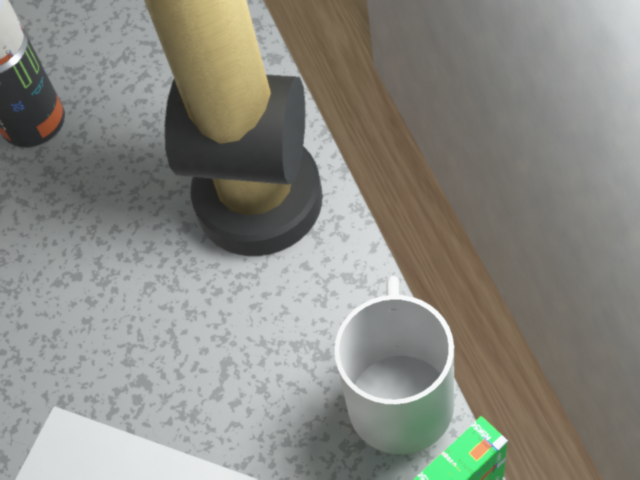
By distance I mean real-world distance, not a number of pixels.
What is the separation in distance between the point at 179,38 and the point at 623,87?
1.522ft

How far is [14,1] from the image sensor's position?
47.84 inches

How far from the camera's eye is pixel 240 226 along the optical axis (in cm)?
100.2

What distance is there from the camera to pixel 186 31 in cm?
78.3

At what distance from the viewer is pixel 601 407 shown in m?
1.536

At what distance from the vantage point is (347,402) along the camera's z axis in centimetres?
89.0

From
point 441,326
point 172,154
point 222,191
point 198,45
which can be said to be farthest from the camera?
point 222,191

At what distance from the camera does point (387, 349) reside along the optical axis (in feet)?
3.096

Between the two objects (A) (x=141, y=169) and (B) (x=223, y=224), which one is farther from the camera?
(A) (x=141, y=169)

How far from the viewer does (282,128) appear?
2.942 ft

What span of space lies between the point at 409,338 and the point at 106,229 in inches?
12.43

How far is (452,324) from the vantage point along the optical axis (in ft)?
5.987

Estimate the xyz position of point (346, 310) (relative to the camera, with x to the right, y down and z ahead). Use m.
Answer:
(0.023, 0.061, 0.988)

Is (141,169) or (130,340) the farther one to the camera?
(141,169)

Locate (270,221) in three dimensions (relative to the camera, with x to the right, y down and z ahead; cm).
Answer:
(-4.4, -1.6, 100.1)

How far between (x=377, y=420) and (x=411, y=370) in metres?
0.099

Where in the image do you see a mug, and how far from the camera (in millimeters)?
[397, 367], 952 millimeters

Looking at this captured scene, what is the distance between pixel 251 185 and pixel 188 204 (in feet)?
0.381
